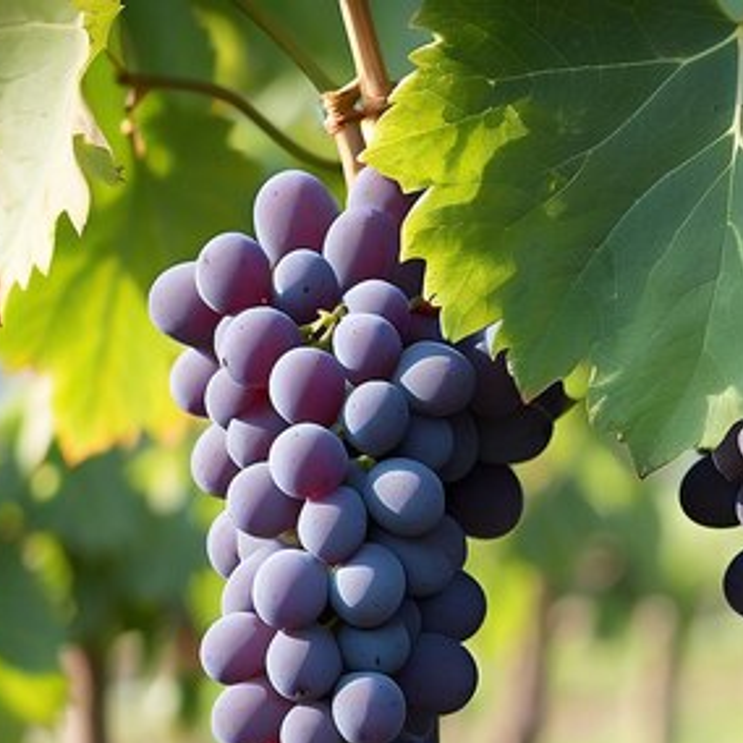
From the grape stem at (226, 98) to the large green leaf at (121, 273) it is 4.3 inches.
